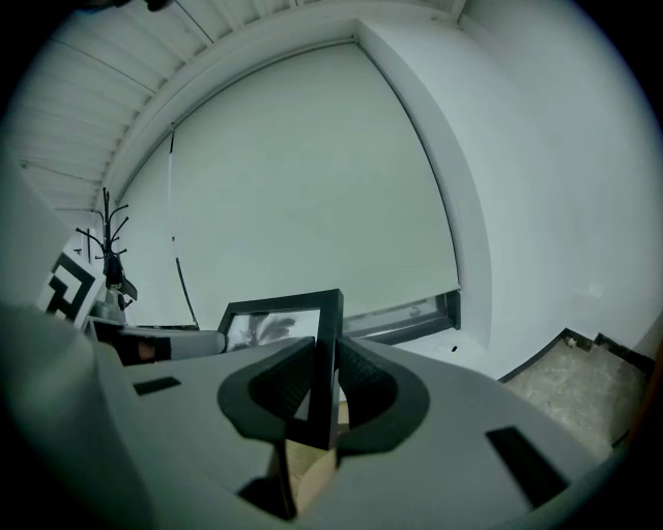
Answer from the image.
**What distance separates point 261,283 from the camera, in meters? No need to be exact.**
around 0.80 meters

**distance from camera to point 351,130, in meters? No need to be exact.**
around 0.65 meters

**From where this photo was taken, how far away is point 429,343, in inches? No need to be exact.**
around 29 inches

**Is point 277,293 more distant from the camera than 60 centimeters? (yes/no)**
yes

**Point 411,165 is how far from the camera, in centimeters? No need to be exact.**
around 63 centimeters

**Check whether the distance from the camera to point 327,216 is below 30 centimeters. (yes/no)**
no

